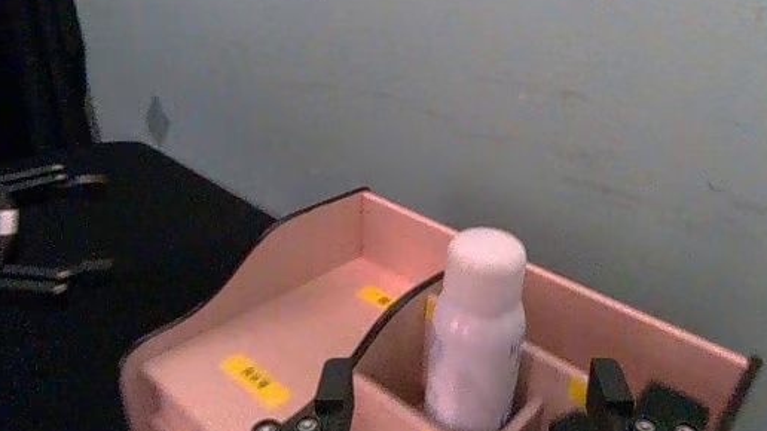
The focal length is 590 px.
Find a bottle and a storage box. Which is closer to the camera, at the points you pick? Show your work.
Bottle: at (479, 326), depth ~ 25.6 cm
Storage box: at (241, 361), depth ~ 33.3 cm
Comparison: 25.6 < 33.3
Closer: bottle
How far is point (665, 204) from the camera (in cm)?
37.6
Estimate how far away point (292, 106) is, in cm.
59.9
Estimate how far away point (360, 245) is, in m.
0.443
